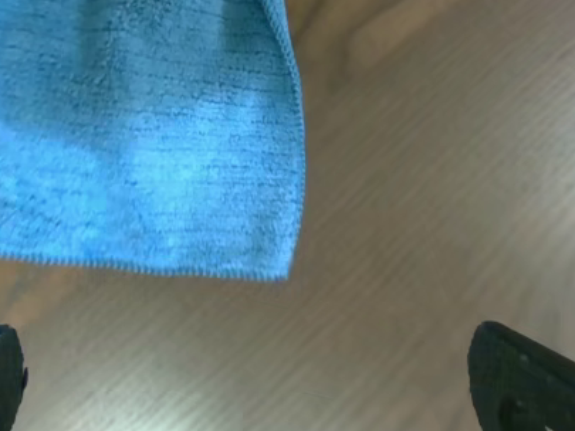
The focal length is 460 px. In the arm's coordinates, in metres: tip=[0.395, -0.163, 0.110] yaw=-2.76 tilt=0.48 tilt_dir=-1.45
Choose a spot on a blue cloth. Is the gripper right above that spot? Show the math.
Blue cloth: pixel (46, 114)
Spot straight below the gripper: (205, 275)
Error right in the picture ≈ -0.066 m
Error up in the picture ≈ 0.069 m
Picture right, in the arm's axes = (cos(yaw), sin(yaw)) = (cos(-2.76), sin(-2.76)) = (-0.928, -0.372)
Picture up, in the arm's axes = (-sin(yaw), cos(yaw)) = (0.372, -0.928)
Move = error right × picture right + error up × picture up = -0.066 × (-0.928, -0.372) + 0.069 × (0.372, -0.928) = (0.087, -0.039) m
Goal = tip + move = (0.395, -0.163) + (0.087, -0.039) = (0.482, -0.202) m
Distance to move = √(0.087² + (-0.039)²) = 0.095 m
Lined up (within 0.02 m)? 0.095 ≥ 0.02, so no
